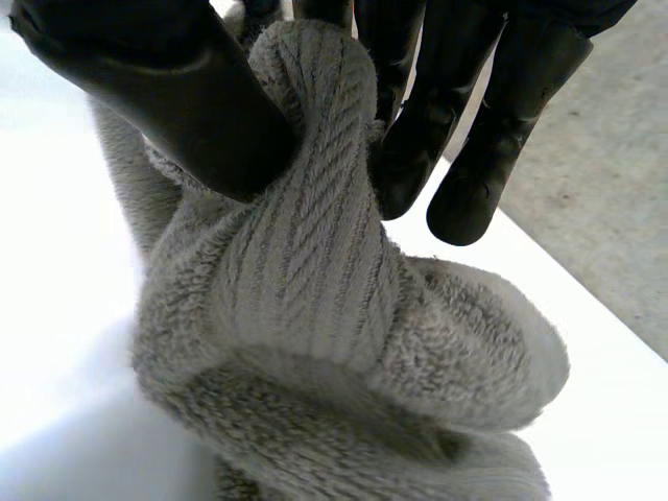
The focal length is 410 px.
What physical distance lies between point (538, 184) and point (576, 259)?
0.126m

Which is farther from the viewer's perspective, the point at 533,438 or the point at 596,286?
the point at 596,286

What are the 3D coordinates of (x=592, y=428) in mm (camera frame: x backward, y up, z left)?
(-355, -158, -228)

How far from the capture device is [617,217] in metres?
0.569

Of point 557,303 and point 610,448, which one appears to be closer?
point 610,448

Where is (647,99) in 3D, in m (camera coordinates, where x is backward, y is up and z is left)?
(-0.530, 0.192, -0.413)

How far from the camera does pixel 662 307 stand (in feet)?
1.826

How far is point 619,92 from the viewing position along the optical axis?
1.788ft

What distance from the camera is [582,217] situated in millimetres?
594

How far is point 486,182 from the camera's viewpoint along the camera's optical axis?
11.4 cm

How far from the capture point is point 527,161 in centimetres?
62.6

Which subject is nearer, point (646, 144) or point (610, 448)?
point (610, 448)

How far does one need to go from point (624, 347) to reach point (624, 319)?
8.0 centimetres

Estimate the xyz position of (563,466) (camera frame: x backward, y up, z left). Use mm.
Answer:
(-303, -163, -173)

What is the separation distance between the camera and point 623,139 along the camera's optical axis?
55.1 cm

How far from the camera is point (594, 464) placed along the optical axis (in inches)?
12.60

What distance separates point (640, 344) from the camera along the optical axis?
553 mm

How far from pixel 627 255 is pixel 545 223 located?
114 mm

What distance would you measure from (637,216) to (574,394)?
1.030 ft

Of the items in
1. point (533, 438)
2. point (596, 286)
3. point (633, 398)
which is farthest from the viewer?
point (596, 286)

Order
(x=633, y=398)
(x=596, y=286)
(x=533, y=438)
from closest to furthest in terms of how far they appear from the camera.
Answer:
(x=533, y=438), (x=633, y=398), (x=596, y=286)

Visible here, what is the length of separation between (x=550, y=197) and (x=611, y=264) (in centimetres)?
12.6

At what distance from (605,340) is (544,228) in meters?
0.189
